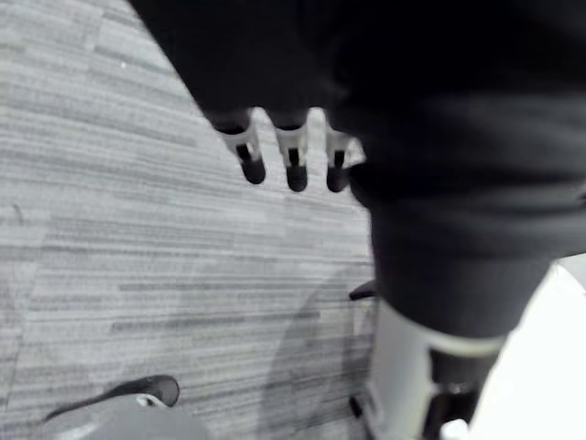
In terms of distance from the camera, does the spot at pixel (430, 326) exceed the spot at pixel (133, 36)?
no
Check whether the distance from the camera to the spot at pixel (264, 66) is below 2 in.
no
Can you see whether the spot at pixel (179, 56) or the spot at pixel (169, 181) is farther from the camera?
the spot at pixel (169, 181)
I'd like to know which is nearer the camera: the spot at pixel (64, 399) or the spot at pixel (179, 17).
the spot at pixel (179, 17)
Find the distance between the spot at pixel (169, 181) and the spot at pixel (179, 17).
around 22.6 in
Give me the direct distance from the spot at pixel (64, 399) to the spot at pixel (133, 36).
around 29.2 in
